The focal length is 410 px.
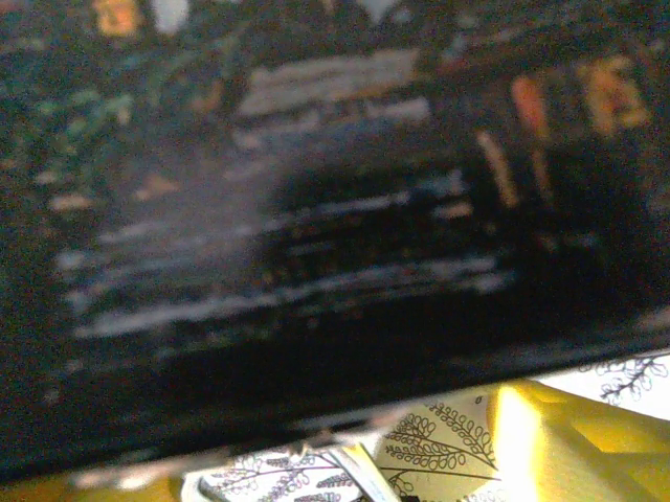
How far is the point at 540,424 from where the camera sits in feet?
0.23

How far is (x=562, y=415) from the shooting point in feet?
0.24

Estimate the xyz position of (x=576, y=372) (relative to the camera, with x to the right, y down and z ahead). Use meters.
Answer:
(0.059, 0.030, 0.100)

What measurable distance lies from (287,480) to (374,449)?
0.074 feet

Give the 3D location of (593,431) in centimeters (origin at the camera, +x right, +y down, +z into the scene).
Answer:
(4.5, 3.2, 7.1)

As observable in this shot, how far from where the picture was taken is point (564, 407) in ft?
0.24

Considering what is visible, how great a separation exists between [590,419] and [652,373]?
0.142 ft

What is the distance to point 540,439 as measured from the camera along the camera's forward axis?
67 mm

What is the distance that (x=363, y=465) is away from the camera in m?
0.10

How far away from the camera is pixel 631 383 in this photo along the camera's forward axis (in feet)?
0.33

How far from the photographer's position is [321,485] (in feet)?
0.32

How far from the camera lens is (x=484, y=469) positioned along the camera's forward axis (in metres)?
0.10

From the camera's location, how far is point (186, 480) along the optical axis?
82mm

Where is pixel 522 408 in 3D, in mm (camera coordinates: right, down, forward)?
(34, 29, 75)
